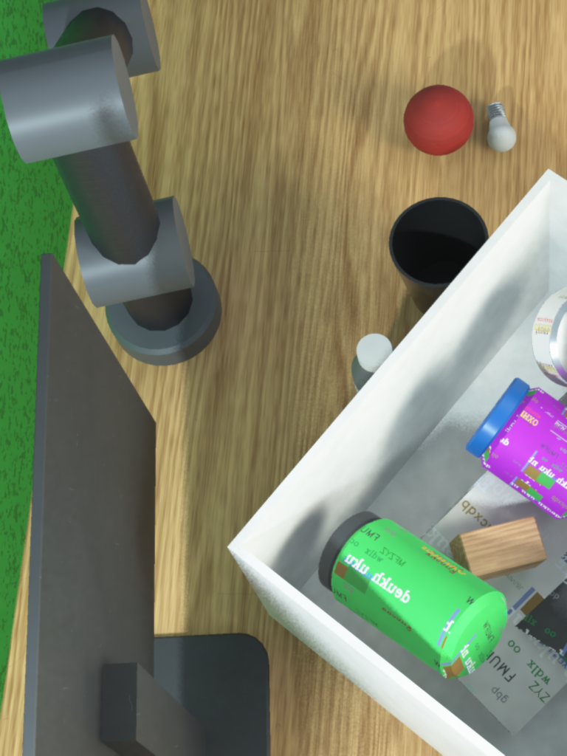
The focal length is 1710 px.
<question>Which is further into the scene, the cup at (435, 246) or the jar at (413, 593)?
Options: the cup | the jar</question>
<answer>the cup</answer>
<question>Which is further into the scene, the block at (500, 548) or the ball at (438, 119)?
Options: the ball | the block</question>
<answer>the ball</answer>
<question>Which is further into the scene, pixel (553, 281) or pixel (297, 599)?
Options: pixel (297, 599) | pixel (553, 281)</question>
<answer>pixel (553, 281)</answer>
